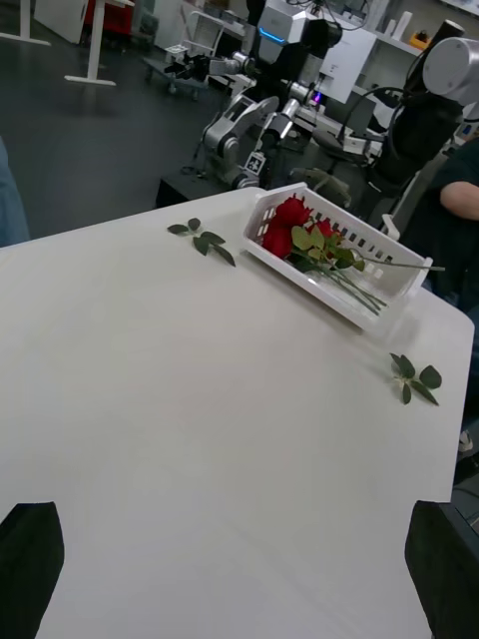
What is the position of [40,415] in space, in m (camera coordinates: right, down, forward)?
(-0.211, 0.103, 0.416)

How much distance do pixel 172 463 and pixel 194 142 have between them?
150.07 inches

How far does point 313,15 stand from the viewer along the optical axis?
1.880m

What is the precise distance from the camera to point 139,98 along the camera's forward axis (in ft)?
13.689

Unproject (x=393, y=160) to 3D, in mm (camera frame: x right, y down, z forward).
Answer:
(256, -262, 638)

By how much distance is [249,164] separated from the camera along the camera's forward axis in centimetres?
201.7

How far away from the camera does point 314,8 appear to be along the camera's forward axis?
74.69 inches

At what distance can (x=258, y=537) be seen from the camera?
40.1 cm

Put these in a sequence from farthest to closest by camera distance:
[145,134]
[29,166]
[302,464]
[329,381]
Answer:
[145,134], [29,166], [329,381], [302,464]

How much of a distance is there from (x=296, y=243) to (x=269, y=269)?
78 millimetres

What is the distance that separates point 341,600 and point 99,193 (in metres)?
2.502

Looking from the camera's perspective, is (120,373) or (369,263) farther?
(369,263)

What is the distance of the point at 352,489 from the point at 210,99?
224.06 inches

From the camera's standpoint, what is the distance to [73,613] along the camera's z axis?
12.07 inches

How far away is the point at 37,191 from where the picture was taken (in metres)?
2.214

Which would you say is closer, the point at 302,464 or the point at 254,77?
the point at 302,464

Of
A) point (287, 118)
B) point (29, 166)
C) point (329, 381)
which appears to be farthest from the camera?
point (29, 166)

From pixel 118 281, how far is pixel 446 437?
0.583 meters

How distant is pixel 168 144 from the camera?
11.316 ft

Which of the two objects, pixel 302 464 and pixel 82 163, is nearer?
pixel 302 464

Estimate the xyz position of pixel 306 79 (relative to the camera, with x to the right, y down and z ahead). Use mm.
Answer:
(359, -1243, 2002)

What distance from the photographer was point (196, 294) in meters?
0.675

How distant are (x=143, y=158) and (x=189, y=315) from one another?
110.59 inches
